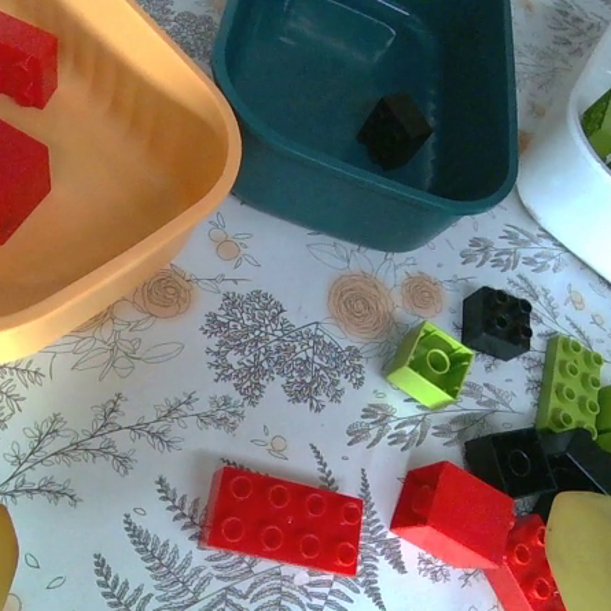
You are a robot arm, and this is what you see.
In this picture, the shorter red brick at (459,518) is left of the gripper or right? Going by the photo, right.
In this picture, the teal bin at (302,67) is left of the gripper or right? Going by the photo, right.
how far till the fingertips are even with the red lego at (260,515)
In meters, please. 0.091 m in the pointing direction.
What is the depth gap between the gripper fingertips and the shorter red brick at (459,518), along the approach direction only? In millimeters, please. Around 100 mm forward.
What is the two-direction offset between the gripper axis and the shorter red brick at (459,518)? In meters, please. Shift 0.079 m right and 0.100 m down.
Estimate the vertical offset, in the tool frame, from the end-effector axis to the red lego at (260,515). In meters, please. Move the gripper 0.088 m down.
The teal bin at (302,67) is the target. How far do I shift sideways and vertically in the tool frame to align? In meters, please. Move 0.018 m right and 0.074 m up.
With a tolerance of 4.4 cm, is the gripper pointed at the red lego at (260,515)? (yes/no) no
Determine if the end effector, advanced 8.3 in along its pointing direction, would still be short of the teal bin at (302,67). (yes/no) yes
